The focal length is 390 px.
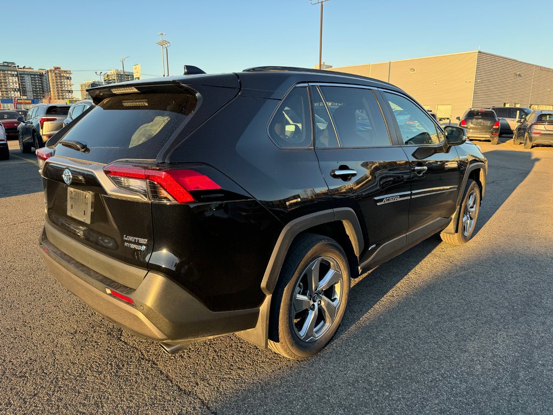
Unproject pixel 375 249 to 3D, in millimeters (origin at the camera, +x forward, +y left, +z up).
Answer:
(3146, -798, -339)

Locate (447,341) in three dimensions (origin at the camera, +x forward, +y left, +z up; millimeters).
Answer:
(2809, -1239, -970)

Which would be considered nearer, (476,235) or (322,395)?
(322,395)

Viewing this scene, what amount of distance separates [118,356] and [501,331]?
2778 mm

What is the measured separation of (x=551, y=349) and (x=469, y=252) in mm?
2060

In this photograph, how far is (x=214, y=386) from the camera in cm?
233

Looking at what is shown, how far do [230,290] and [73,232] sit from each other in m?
1.10

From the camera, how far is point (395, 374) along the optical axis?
8.05ft

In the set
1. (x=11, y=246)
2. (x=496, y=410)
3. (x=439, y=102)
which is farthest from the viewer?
(x=439, y=102)

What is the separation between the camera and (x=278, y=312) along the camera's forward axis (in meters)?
2.32

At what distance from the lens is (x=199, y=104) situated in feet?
6.88

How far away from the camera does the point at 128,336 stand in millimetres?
2828

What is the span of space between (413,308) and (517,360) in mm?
835

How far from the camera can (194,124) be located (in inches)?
79.8

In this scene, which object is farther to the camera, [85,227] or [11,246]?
[11,246]

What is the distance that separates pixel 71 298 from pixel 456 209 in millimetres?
4123

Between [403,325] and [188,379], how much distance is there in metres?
1.66

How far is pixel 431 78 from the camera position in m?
45.2

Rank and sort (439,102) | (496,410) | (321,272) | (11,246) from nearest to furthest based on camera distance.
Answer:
(496,410)
(321,272)
(11,246)
(439,102)

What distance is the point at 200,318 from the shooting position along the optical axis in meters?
2.02

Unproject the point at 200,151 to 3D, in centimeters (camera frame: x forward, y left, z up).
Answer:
(196, 39, 28)

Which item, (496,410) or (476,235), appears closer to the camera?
(496,410)

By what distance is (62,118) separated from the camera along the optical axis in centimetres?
1192
